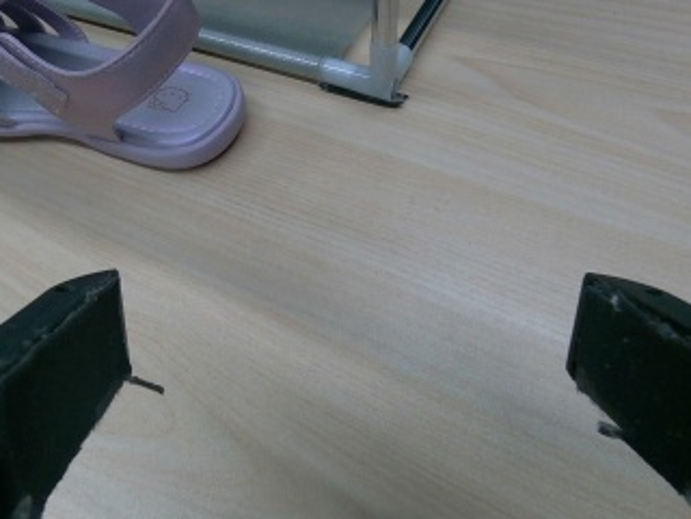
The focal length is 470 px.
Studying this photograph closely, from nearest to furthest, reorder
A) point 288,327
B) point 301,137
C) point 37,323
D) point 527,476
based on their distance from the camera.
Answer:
point 37,323, point 527,476, point 288,327, point 301,137

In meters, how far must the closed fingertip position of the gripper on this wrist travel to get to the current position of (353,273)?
0.053

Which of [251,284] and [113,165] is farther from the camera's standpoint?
[113,165]

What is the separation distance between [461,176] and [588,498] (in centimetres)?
11.3

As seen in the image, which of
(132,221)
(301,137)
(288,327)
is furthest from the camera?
(301,137)

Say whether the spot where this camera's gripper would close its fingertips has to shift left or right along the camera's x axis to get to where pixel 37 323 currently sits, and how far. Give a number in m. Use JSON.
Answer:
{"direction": "left", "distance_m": 0.044}

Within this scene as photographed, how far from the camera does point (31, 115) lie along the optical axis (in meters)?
0.192

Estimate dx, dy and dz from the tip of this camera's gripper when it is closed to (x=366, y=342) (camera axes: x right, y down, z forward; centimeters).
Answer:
(0.8, 2.0, 4.0)

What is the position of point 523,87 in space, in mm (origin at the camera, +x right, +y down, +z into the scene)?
(78, -75, 213)

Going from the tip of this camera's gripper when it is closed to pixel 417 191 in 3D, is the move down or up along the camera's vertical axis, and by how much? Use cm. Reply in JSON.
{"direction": "up", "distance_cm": 3.3}

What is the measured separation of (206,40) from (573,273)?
0.194 m

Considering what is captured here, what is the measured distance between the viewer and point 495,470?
0.436 feet

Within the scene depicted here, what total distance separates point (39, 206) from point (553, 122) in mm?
216

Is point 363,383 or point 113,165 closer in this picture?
point 363,383

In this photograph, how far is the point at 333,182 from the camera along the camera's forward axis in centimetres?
18.6

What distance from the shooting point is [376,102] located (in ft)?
0.688

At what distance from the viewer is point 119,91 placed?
5.97 inches

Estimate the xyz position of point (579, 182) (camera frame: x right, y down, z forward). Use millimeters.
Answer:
(88, -29, 185)

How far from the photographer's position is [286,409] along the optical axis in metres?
0.141

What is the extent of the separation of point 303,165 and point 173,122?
2.17 inches

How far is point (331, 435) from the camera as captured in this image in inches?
5.41

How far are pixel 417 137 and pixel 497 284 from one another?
2.85 inches

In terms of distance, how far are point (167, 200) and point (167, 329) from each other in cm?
5.7

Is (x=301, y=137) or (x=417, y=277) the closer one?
(x=417, y=277)

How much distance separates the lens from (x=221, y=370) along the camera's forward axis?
0.147 m

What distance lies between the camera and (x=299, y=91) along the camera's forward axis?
21.4cm

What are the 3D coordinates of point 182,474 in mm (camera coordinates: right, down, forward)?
(-47, 62, 131)
